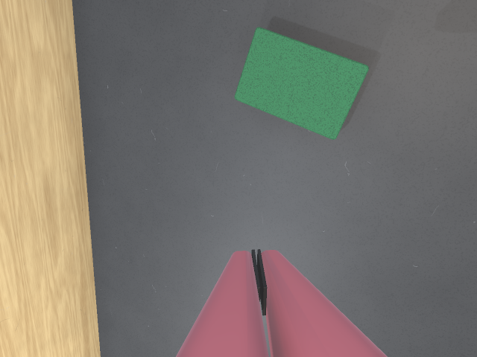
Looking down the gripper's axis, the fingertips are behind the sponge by 22 cm.
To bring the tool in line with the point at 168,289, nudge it left.
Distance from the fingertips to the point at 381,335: 36 cm.
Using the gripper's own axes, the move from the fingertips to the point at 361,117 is 13 cm to the right, 0 cm up and 23 cm forward.
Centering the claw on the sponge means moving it 6 cm to the right and 3 cm up.
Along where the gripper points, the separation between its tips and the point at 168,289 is 30 cm.
